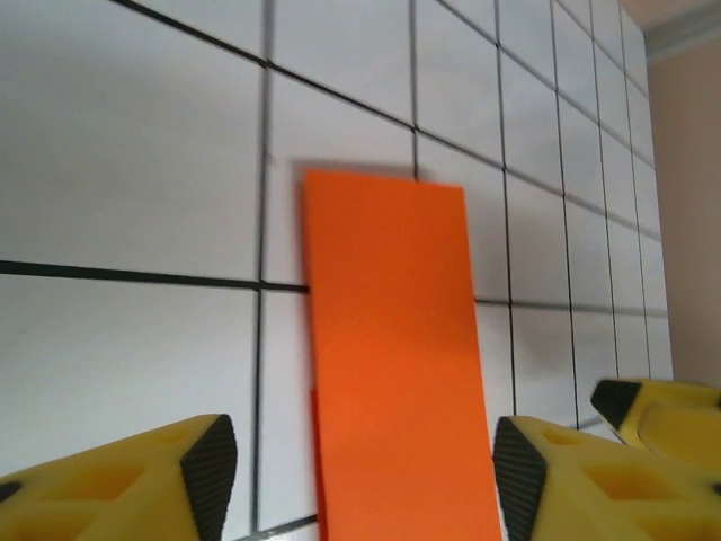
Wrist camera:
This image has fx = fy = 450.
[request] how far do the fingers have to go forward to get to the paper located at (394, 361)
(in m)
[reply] 0.115 m from the fingertips.
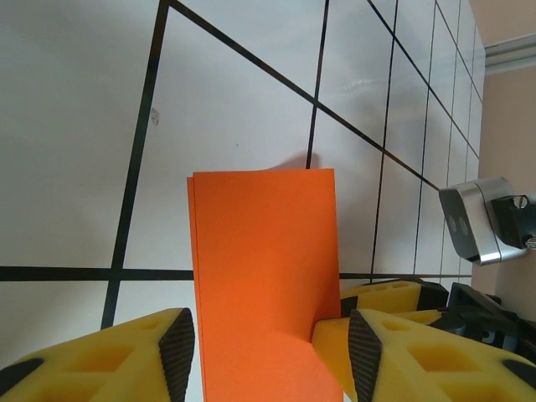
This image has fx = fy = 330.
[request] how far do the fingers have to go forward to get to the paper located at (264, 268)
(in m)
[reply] 0.059 m from the fingertips.
